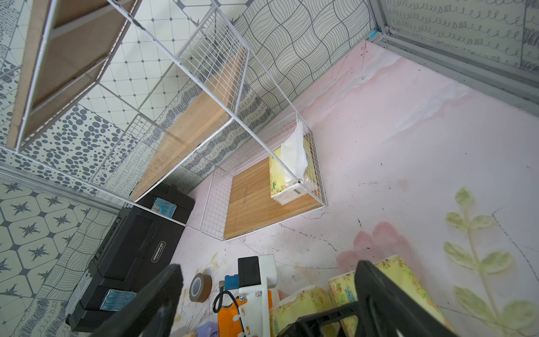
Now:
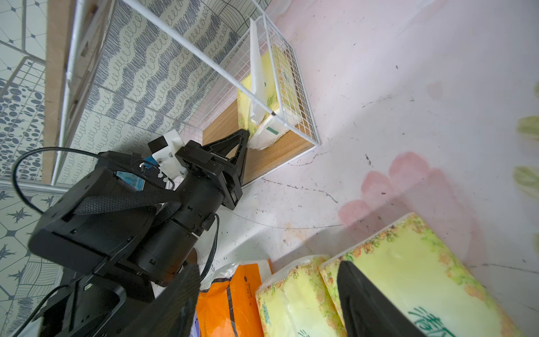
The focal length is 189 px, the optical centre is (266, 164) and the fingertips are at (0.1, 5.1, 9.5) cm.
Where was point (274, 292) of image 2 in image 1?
[284, 310]
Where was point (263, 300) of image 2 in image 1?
[275, 316]
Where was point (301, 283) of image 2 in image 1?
[305, 303]
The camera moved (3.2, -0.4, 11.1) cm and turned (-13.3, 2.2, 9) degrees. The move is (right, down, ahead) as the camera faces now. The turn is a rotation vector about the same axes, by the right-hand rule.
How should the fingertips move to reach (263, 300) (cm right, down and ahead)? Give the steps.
Match in image 1: (275, 316)
Lens distortion: small
Corrected for the turn = (275, 316) rotated by (13.3, -2.2, -9) degrees = (284, 252)
Disparity in y = 252 − 300 = -48 px
Pixels from centre = 252 − 164 = 88 px
Depth = (focal length × move down − pixels from centre × move ahead) ÷ disparity = (189 × (-0.4) − 88 × 11.1) ÷ (-48) = (-75.6 − 976.8) ÷ (-48) = -1052.4 ÷ (-48) = 21.9 cm
Right of the camera ≈ -0.4 cm
Down from the camera ≈ 14.7 cm
From the fingertips = (right, down, depth) − fingertips = (-0.4, 14.7, 21.9) − (0.1, 5.1, 9.5) = (-0.5, 9.6, 12.4) cm
Is that point where the fingertips would close? no
